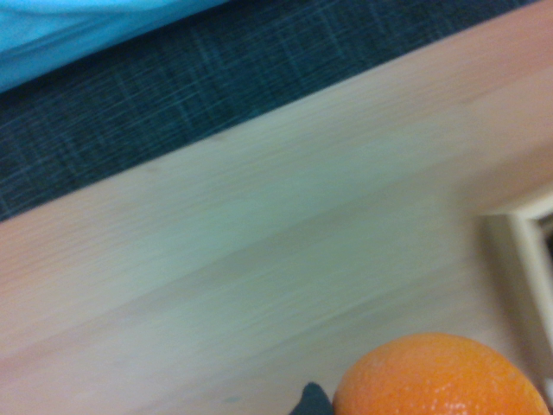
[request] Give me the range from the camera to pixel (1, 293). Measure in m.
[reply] 0.249 meters
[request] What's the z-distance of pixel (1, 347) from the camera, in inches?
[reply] 9.7 inches
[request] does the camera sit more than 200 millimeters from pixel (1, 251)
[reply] yes
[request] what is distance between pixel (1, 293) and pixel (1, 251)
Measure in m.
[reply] 0.020 meters
